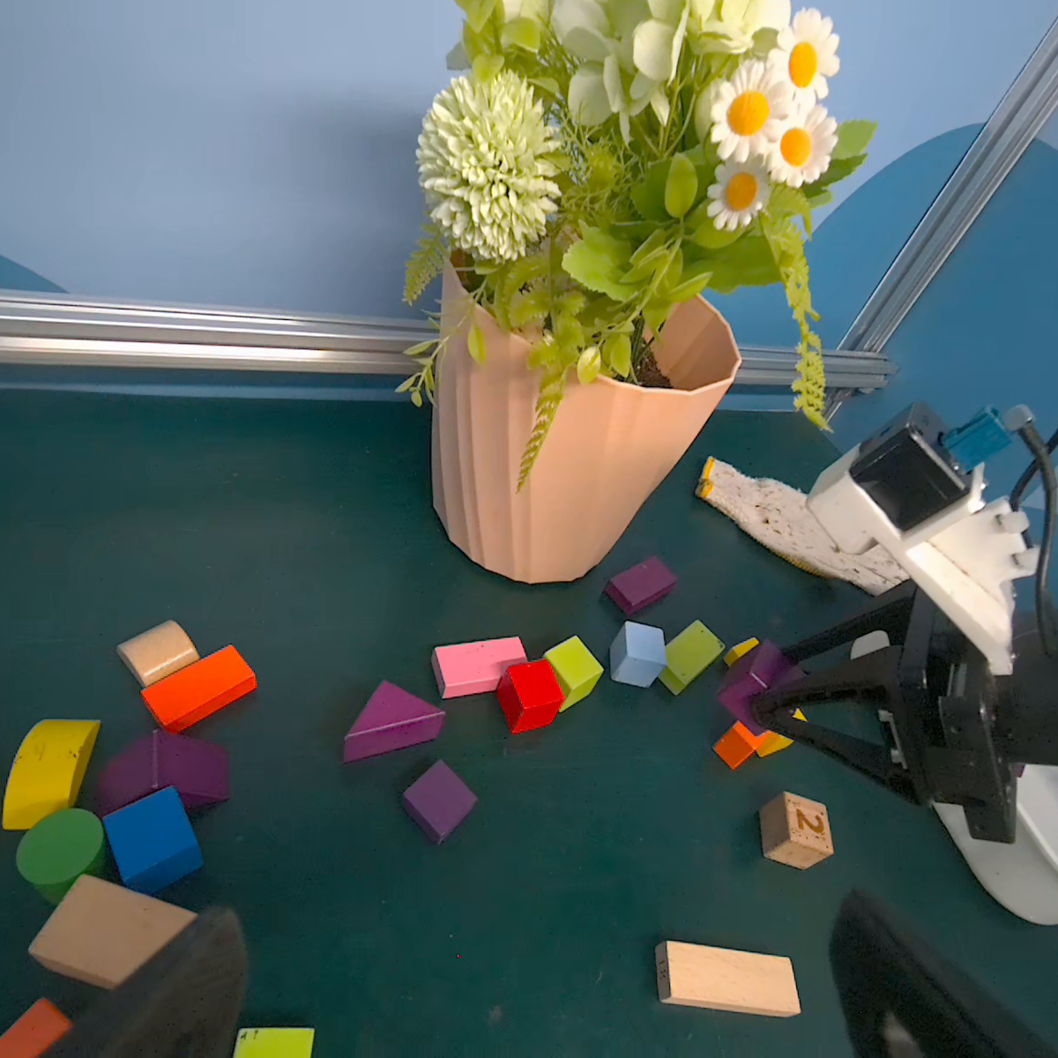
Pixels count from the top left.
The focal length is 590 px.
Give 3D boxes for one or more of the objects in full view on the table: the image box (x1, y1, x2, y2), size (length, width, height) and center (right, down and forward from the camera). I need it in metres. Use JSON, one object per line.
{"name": "blue block", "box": [103, 786, 203, 894], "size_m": [0.032, 0.029, 0.030], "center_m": [-0.167, 0.134, 0.259]}
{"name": "red cube", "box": [497, 659, 563, 734], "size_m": [0.031, 0.030, 0.032], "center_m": [-0.001, 0.102, 0.362]}
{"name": "blue block", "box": [610, 622, 667, 687], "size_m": [0.032, 0.026, 0.031], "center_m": [0.073, 0.086, 0.410]}

